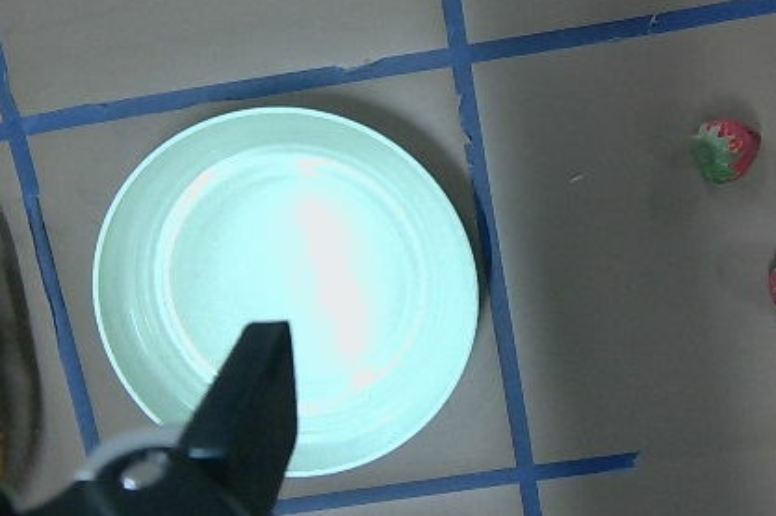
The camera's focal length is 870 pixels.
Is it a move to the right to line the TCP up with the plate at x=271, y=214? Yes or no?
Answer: No.
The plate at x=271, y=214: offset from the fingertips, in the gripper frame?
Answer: 132 mm to the left, 65 mm down, 287 mm forward.
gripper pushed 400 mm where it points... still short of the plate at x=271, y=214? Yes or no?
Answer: No.
